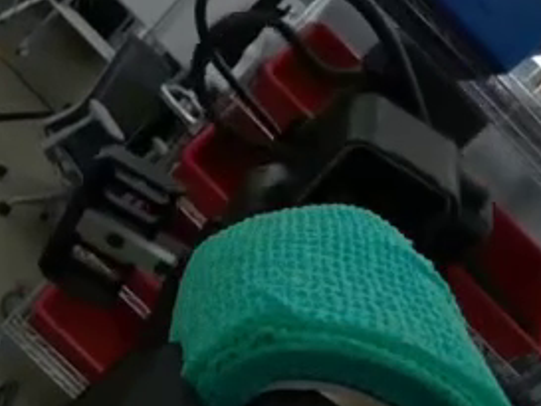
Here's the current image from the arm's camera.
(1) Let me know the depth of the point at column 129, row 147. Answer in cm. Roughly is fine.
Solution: 310
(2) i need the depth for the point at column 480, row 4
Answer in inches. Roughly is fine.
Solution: 68
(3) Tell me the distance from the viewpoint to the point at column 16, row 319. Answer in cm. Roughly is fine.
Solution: 196
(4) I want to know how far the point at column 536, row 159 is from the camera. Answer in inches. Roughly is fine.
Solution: 165
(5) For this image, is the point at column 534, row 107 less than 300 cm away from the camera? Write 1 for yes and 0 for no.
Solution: 0
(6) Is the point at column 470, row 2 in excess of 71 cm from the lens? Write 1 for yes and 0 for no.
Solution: 1
